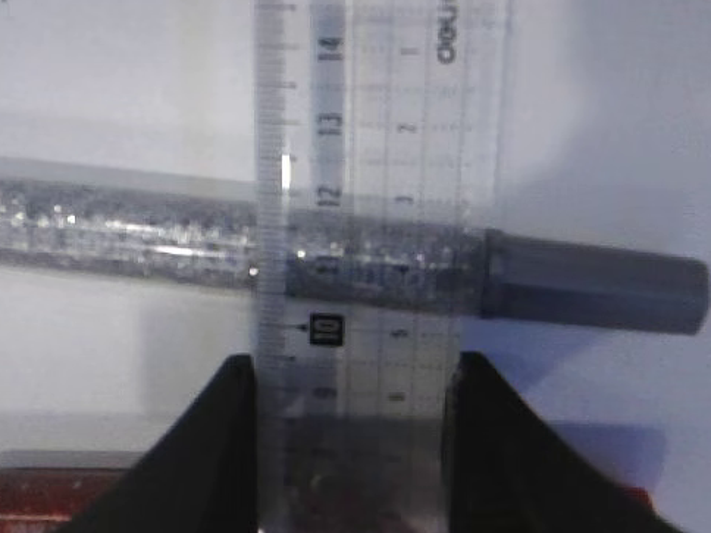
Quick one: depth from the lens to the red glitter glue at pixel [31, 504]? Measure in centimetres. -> 12.4 centimetres
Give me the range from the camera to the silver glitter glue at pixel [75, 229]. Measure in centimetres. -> 11.0 centimetres
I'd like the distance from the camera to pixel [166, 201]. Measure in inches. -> 4.4 inches
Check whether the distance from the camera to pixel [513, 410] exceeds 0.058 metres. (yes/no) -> yes
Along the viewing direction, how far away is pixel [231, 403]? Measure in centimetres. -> 9.9 centimetres
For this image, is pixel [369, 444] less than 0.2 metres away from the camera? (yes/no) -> yes
